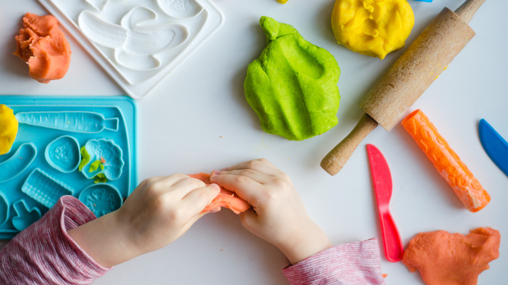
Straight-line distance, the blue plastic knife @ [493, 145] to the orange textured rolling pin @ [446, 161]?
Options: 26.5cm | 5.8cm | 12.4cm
5.8cm
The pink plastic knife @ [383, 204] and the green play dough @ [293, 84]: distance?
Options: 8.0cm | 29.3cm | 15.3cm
15.3cm
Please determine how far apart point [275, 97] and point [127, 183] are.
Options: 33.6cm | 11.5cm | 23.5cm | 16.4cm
16.4cm
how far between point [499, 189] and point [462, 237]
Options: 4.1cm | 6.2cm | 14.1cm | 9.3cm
6.2cm
